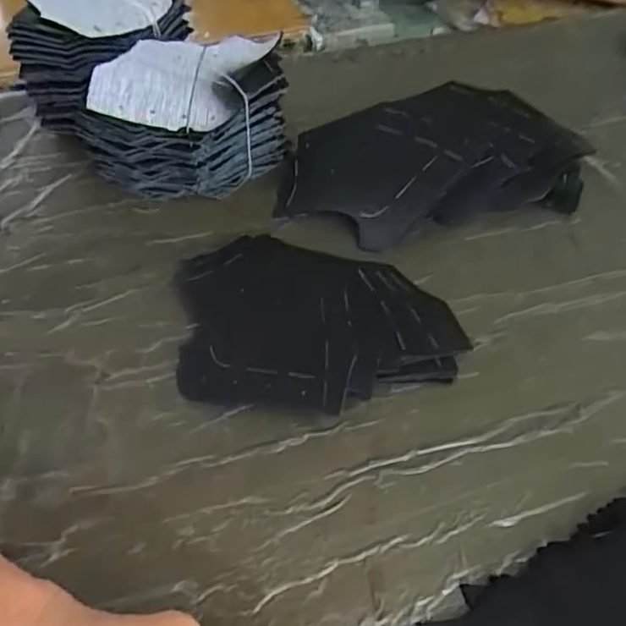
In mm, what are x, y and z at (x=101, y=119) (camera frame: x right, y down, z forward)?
(-145, -133, 414)

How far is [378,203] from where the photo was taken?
0.453m

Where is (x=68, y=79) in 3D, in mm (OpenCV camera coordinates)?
(-191, -183, 470)

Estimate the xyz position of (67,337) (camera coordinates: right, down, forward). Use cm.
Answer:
(-15.8, 1.6, 38.7)

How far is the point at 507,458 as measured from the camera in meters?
0.349

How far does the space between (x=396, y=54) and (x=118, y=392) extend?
463mm

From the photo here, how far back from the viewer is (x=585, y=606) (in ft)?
0.925

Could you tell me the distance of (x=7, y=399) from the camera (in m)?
0.357

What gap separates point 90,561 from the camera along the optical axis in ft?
0.977

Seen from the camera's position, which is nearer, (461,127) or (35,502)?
(35,502)

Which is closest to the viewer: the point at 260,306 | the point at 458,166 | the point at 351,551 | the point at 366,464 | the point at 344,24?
the point at 351,551

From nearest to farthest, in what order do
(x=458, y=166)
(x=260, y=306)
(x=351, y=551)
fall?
(x=351, y=551), (x=260, y=306), (x=458, y=166)

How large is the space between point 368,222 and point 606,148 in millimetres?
250

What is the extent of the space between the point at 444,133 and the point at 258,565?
348 millimetres

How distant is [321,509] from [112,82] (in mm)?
317

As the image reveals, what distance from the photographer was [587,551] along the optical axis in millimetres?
300

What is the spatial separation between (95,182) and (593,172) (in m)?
0.415

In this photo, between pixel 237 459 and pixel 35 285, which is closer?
pixel 237 459

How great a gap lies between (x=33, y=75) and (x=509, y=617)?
486mm

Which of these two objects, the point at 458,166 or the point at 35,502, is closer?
the point at 35,502

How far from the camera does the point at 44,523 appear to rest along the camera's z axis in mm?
309

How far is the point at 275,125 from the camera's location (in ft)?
1.587

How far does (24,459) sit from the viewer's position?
1.083 feet
